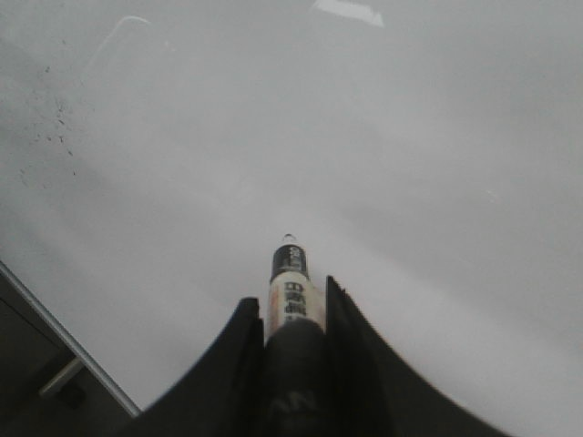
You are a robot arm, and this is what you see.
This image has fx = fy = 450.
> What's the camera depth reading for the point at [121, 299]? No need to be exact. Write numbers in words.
forty-three centimetres
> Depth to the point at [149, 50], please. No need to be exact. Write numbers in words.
thirty-four centimetres
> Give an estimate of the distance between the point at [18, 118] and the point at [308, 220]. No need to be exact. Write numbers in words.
thirty-three centimetres
